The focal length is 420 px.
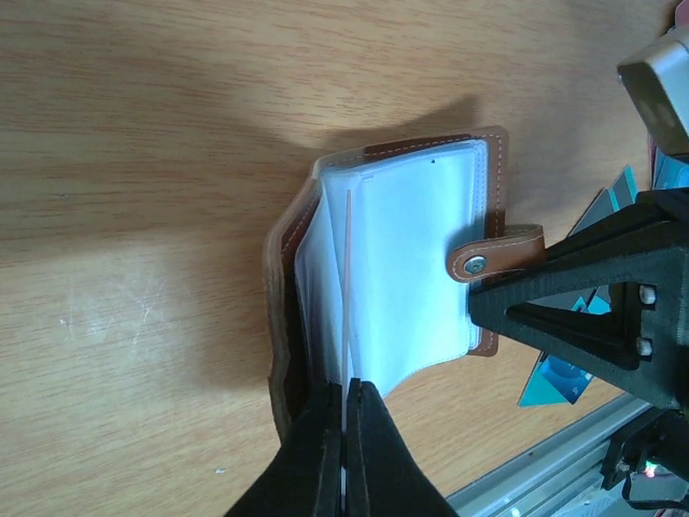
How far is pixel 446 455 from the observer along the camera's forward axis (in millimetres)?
254

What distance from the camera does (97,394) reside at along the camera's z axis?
0.130 meters

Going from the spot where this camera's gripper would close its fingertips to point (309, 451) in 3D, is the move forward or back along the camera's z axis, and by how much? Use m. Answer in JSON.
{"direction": "back", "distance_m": 0.032}

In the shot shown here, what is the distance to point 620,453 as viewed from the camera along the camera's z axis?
40.3cm

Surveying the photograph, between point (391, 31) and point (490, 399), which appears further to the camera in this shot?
point (490, 399)

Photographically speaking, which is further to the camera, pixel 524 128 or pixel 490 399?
pixel 490 399

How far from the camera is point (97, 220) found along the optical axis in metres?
0.114

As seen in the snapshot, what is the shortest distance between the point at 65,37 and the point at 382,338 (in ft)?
0.422

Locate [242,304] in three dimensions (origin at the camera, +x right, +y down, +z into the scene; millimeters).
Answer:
(-34, 17, 146)

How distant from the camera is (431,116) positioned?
163 mm

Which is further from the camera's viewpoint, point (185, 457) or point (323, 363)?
point (185, 457)

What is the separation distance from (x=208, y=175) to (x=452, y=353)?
0.126 meters

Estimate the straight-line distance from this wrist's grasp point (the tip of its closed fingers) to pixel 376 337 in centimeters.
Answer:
5.9

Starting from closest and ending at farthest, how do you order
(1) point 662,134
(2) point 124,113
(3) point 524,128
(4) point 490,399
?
(2) point 124,113, (1) point 662,134, (3) point 524,128, (4) point 490,399

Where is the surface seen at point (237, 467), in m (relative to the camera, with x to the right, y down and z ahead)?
(-0.042, 0.086, 0.170)

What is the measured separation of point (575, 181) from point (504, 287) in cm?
10.1

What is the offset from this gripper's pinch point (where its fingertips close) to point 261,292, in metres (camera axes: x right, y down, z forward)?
(-0.029, -0.021, 0.053)

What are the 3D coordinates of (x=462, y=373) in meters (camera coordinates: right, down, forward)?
(0.067, 0.065, 0.233)

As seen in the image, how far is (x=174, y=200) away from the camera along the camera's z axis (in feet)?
0.405

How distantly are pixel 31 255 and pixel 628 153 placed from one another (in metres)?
0.294

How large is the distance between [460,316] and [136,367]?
12.5 cm

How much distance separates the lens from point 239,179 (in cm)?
13.1

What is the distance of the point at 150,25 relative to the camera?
10.6 centimetres

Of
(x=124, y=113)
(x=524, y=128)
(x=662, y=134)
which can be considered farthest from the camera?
(x=524, y=128)

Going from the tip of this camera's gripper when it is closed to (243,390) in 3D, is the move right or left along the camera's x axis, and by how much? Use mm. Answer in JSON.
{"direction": "left", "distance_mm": 37}

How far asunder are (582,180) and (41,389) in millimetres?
261

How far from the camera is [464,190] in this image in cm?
15.5
